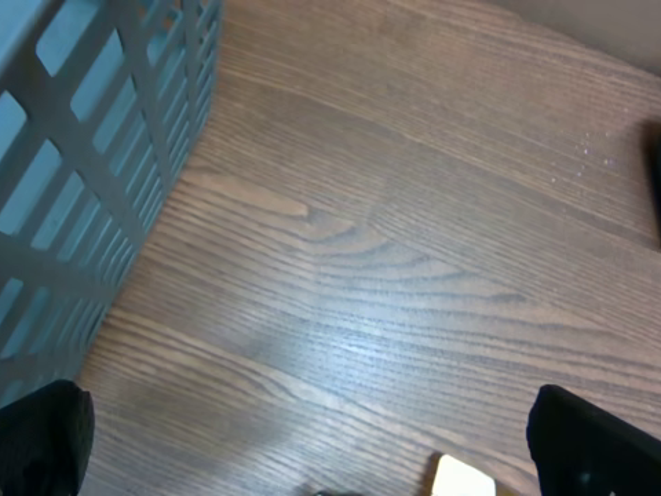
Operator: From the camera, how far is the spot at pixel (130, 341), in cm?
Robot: 29.9 cm
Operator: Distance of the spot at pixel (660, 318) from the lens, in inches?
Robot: 15.2 in
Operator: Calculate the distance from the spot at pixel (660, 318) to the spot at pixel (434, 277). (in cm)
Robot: 19.8 cm
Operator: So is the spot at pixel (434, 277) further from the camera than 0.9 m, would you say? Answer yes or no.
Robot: No
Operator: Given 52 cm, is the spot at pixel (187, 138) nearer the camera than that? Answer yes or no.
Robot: Yes
